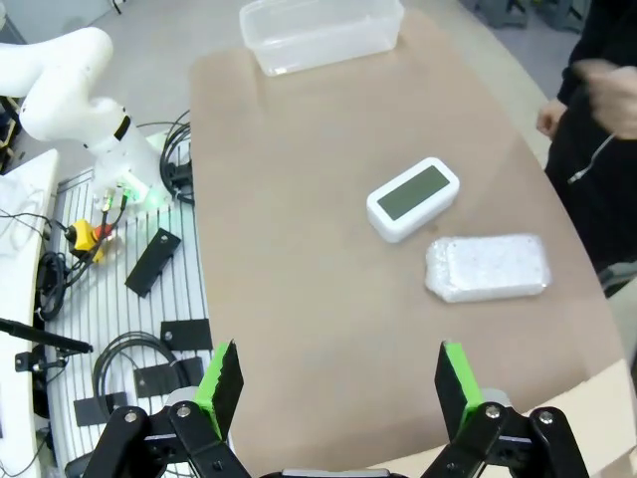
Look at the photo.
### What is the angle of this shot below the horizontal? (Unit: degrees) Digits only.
64

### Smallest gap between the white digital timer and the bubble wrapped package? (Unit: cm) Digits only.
3.4

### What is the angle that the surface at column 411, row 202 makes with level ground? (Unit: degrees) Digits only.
1

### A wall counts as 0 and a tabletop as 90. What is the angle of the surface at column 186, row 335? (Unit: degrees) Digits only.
84

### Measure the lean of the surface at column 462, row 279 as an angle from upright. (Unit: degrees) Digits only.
89

